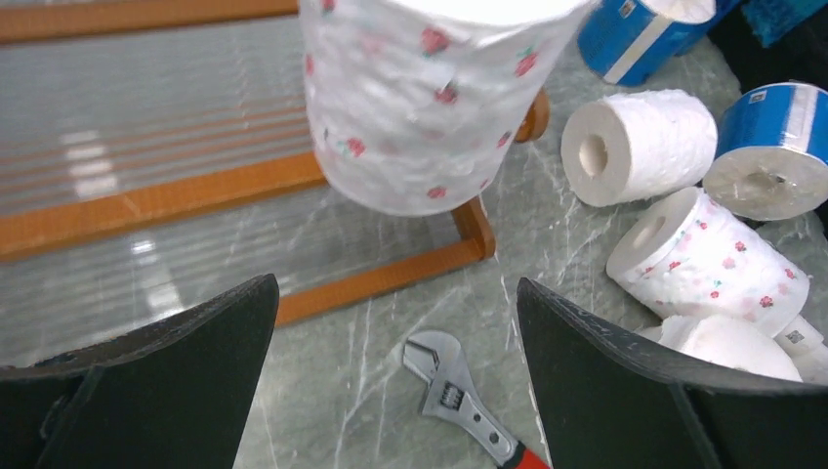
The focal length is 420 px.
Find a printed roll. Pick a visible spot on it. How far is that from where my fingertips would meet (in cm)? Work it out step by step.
Where the fingertips would meet: pixel (395, 286), depth ≈ 14.9 cm
Printed roll: pixel (765, 180), depth ≈ 43.6 cm
Ahead = object depth − fingertip depth = 43.6 − 14.9 = 28.7 cm
Right of the fingertips ≈ 37.6 cm
Down from the fingertips ≈ -7.7 cm
Total distance = √(ahead² + right² + down²) = √(28.7² + 37.6² + (-7.7)²) = 47.9 cm
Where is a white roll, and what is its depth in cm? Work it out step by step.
Position in the image: (640, 137)
Edges: (630, 94), (648, 197)
Size in the image = √((648 − 630)² + (197 − 94)²) = 105 px
Actual size ≈ 10.0 cm
Depth = focal length × actual size / size in the image = 420 × 10.0 / 105 = 40.0 cm
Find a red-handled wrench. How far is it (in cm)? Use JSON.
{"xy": [433, 351], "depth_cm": 35.0}
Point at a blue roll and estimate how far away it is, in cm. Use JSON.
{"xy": [637, 31], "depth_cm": 46.9}
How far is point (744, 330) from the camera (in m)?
0.32
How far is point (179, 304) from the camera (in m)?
0.34
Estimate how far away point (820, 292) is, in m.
0.48
